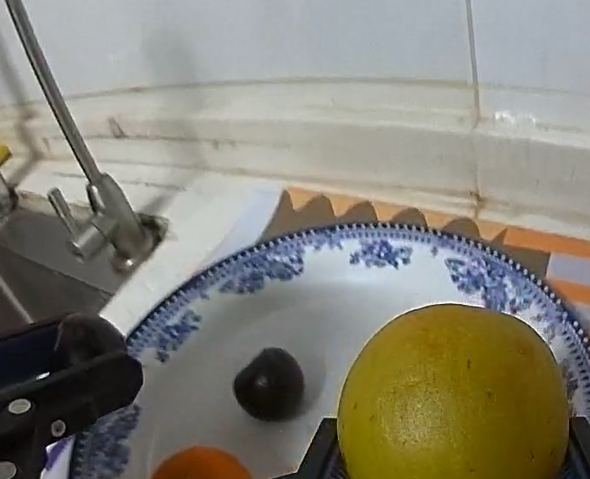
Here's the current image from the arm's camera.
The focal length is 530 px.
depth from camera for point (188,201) about 0.364 metres
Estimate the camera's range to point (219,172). about 0.378 metres
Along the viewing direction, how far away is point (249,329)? about 0.243 metres
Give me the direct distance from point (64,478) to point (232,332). about 0.109 metres
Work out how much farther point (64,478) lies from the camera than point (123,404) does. about 0.048 metres
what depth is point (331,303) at about 0.238 metres
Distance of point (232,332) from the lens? about 0.244 metres
